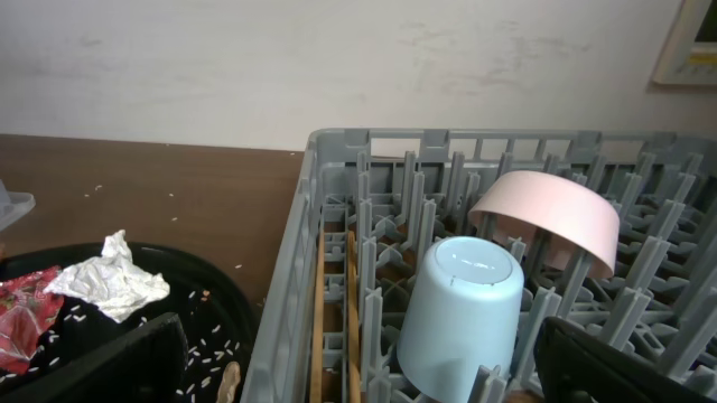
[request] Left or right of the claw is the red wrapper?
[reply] Left.
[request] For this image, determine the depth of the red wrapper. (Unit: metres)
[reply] 0.304 m.
